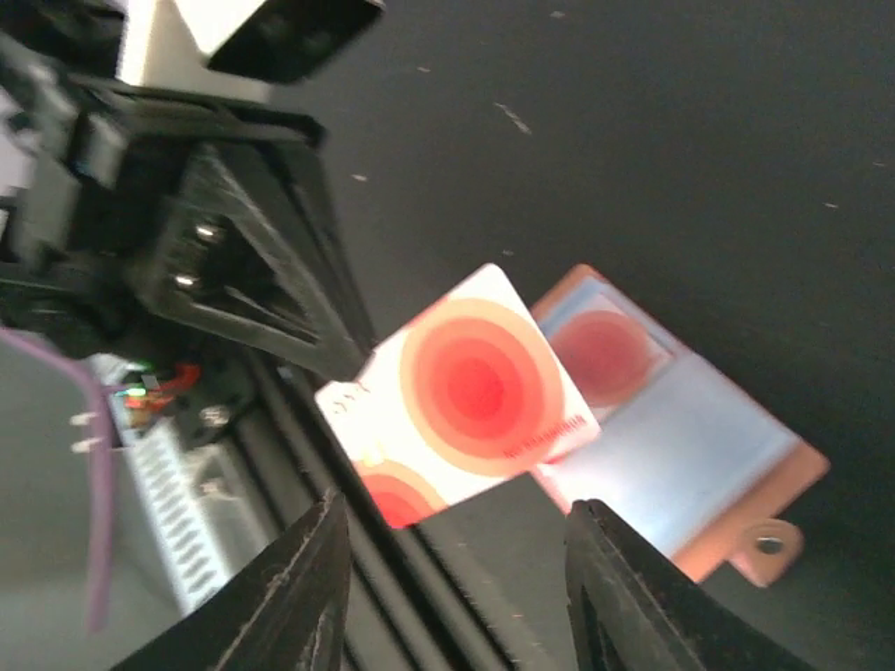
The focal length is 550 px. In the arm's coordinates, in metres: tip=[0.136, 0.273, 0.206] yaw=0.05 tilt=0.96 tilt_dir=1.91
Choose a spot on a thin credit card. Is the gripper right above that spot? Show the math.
Thin credit card: at (464, 399)
Spot straight below the gripper: (611, 575)
Gap right in the image ≈ -0.016 m
Gap up in the image ≈ 0.042 m
Image right, in the arm's axes = (cos(yaw), sin(yaw)) = (cos(0.05), sin(0.05)) = (0.999, 0.050)
Image up, in the arm's axes = (-sin(yaw), cos(yaw)) = (-0.050, 0.999)
Move = gap right × image right + gap up × image up = -0.016 × (0.999, 0.050) + 0.042 × (-0.050, 0.999) = (-0.018, 0.041) m
Target = tip + move = (0.136, 0.273) + (-0.018, 0.041) = (0.118, 0.314) m
Length of the move = √((-0.018)² + 0.041²) = 0.045 m
Lined up (within 0.02 m)? 0.045 ≥ 0.02, so no
